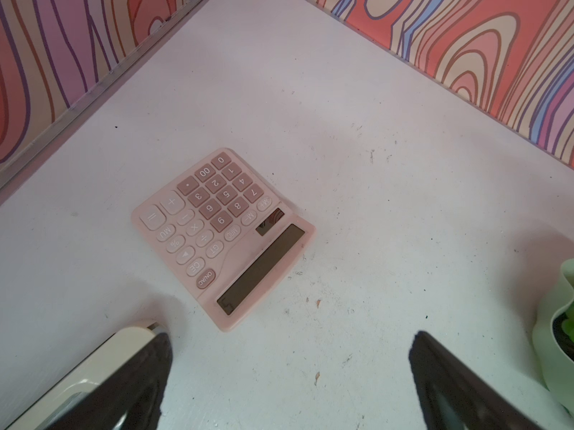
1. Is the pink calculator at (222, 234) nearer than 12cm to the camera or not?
No.
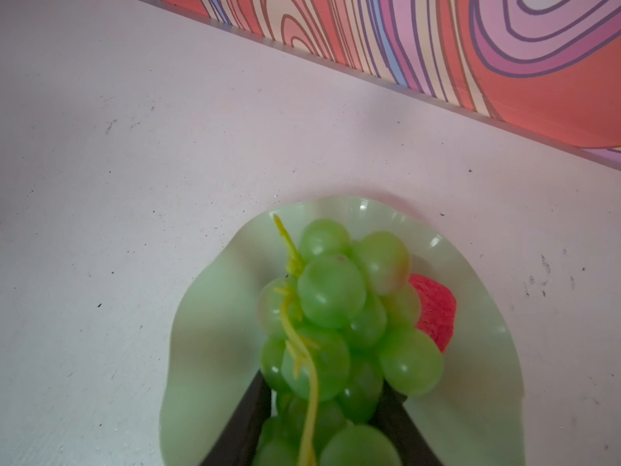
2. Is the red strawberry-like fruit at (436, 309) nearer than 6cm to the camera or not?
No.
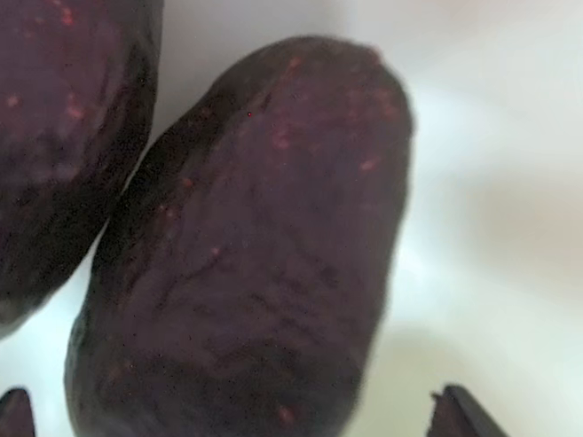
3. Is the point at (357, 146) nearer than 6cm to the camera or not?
No.
